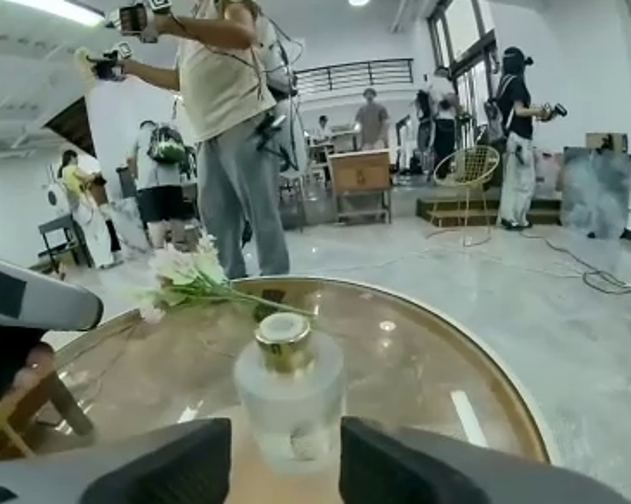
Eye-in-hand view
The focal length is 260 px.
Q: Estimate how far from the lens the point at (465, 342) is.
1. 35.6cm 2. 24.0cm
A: 2.
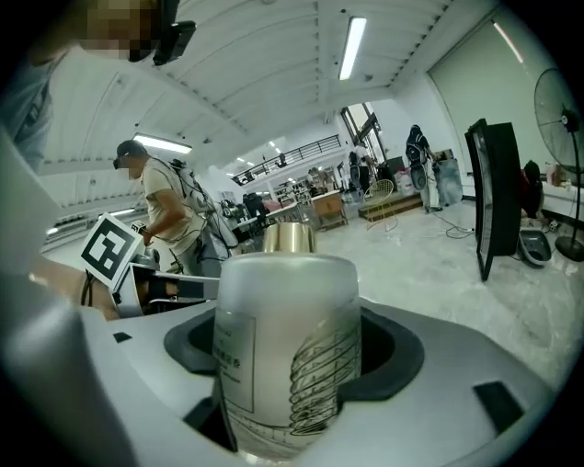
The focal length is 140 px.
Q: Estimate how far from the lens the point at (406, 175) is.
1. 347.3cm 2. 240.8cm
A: 2.
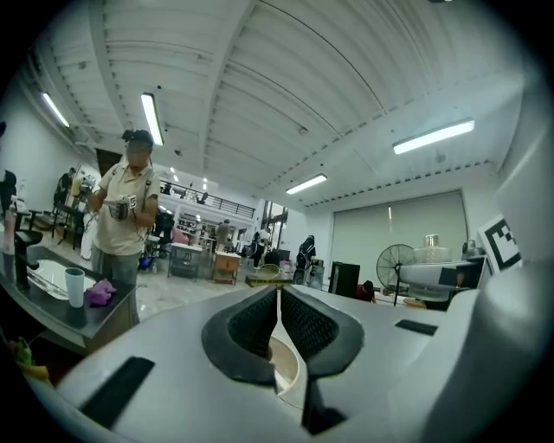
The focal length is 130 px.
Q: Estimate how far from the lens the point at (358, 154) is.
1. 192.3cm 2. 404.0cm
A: 1.
